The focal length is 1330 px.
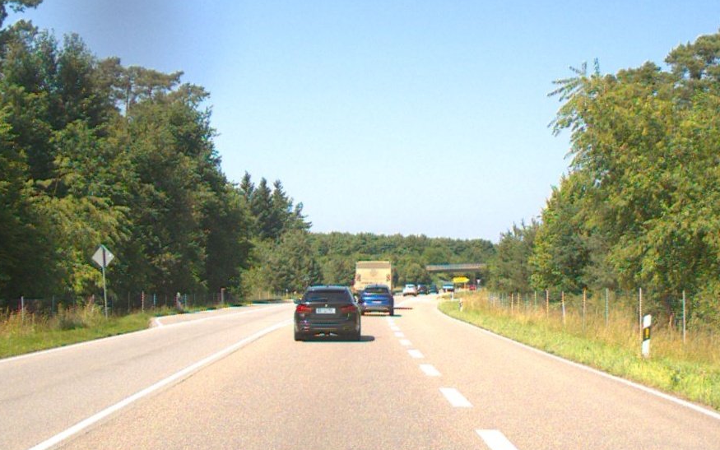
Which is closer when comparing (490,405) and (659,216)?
(490,405)

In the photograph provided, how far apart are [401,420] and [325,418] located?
0.86m

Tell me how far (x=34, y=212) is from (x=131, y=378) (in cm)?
4373

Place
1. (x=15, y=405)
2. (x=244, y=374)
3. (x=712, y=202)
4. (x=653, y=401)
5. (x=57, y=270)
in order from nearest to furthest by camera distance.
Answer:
(x=15, y=405), (x=653, y=401), (x=244, y=374), (x=712, y=202), (x=57, y=270)

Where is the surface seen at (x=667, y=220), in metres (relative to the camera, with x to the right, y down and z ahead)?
(9.00, -0.12, 38.86)

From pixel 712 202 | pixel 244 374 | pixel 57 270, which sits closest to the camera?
pixel 244 374

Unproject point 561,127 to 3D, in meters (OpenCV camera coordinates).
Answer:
(6.12, -2.83, 40.43)

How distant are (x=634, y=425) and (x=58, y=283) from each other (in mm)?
43608

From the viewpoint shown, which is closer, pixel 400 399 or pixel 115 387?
pixel 400 399

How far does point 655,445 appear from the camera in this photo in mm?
12803

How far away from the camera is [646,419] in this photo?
15094 mm

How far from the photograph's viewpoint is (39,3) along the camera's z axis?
7883 centimetres

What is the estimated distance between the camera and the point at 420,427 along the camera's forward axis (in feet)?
46.4

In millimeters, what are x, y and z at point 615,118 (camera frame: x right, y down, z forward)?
(7950, -3164, 41538)

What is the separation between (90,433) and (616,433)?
5405mm

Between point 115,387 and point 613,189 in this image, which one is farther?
point 613,189

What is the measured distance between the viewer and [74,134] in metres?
80.1

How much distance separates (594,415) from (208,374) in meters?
8.58

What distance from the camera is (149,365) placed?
81.4 ft

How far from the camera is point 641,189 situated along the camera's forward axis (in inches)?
1602

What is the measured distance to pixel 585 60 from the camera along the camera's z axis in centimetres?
4392

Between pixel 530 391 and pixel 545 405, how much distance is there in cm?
228

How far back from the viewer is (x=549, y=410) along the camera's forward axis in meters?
16.3
